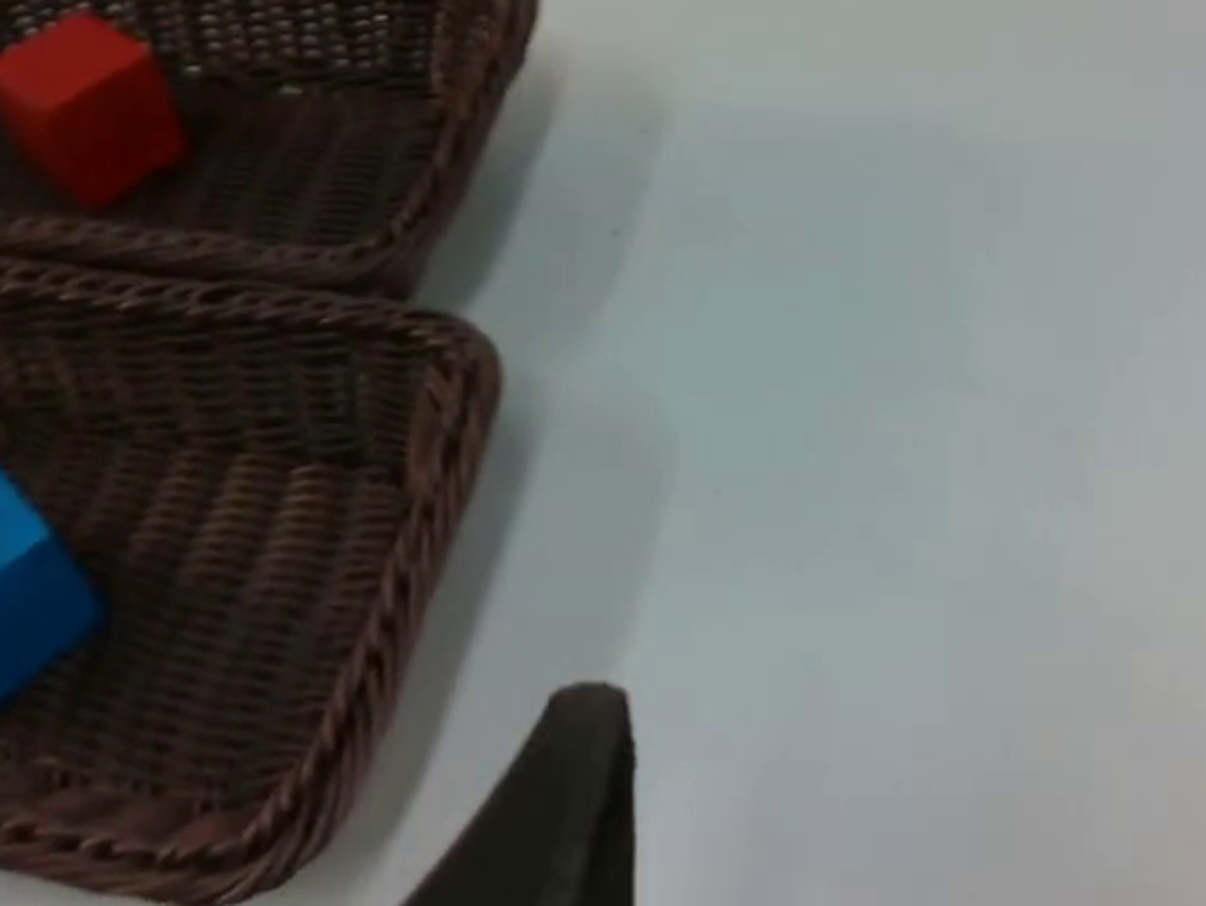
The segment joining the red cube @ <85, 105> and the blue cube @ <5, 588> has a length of 214 mm.
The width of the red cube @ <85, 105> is 67 mm.
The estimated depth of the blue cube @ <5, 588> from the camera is 400 mm.
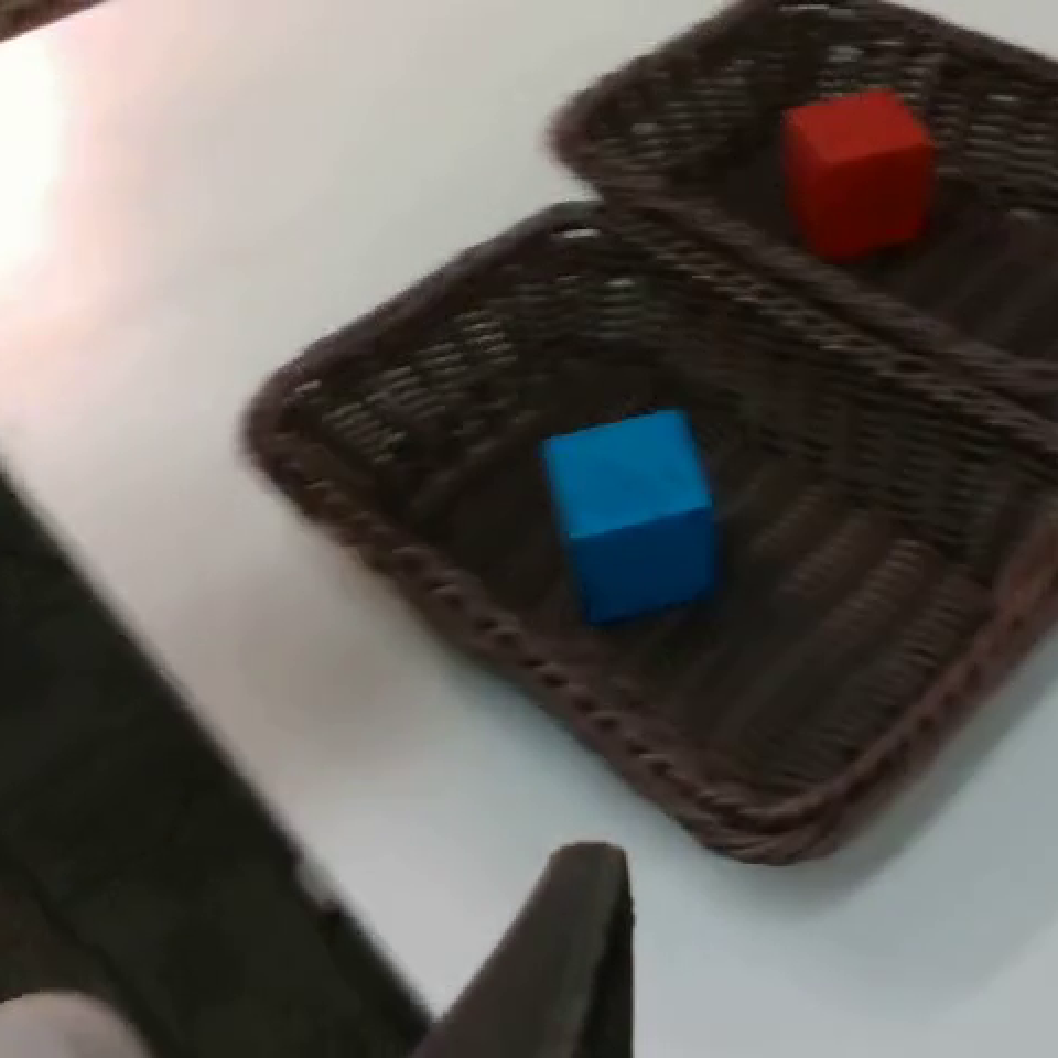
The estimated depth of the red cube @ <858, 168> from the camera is 570 mm.
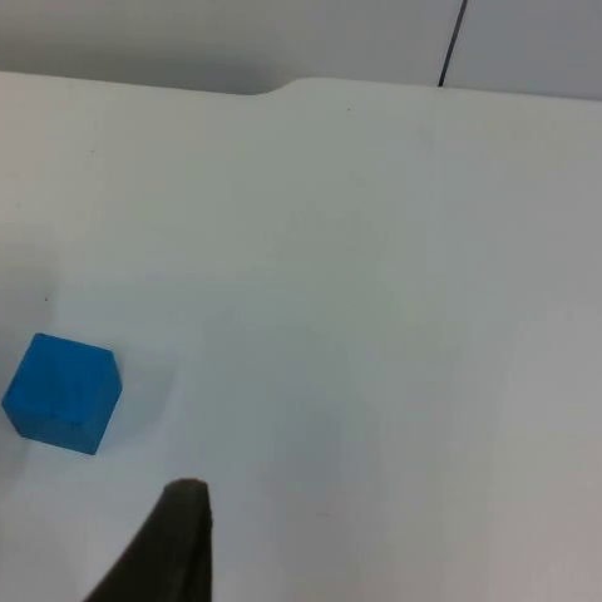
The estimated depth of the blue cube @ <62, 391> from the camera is 434 mm.
